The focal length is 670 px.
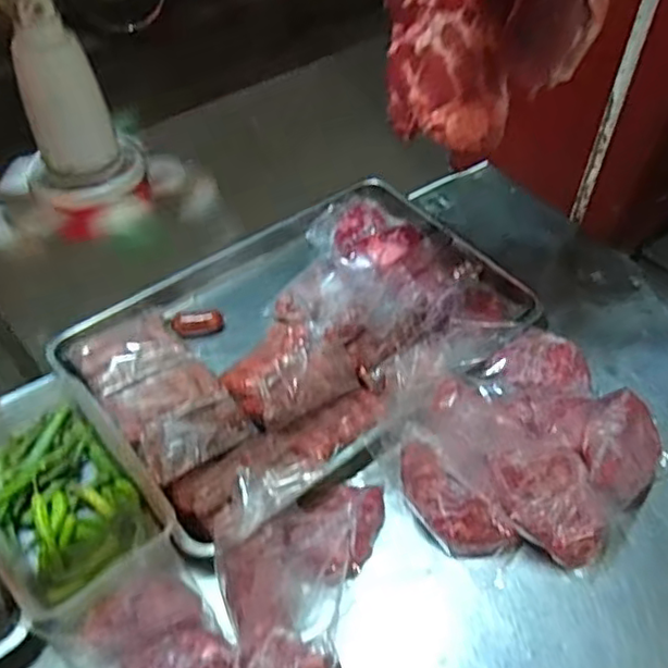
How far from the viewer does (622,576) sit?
2.352 feet

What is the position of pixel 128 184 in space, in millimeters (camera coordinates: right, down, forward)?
(-148, -109, 502)

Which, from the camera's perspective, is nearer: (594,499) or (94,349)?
(594,499)

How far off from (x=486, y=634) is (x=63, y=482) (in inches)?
19.09

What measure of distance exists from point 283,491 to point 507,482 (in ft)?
0.790

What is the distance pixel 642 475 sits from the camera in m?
0.743

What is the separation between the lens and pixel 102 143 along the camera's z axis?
1.620 ft

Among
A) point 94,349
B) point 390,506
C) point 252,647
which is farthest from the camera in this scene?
point 94,349

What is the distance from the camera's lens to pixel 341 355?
2.738ft

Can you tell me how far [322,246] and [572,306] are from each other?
0.388 metres

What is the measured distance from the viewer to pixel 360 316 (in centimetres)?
85.2

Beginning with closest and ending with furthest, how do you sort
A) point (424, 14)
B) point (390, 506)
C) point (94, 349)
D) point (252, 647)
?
point (252, 647), point (424, 14), point (390, 506), point (94, 349)

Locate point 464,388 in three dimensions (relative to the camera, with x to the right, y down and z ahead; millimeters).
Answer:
(161, 67, 811)

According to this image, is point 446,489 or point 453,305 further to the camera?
point 453,305

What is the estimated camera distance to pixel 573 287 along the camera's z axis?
1002 mm

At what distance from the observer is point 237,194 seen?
2.291 meters

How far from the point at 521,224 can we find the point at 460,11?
0.450 m

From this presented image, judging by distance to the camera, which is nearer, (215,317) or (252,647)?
(252,647)

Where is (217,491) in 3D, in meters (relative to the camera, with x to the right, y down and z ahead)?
(-0.120, 0.165, 0.712)

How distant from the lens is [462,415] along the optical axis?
77.8cm

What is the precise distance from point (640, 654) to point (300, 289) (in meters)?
0.599

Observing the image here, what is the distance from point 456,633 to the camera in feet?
2.242

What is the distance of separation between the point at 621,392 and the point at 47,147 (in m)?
0.664
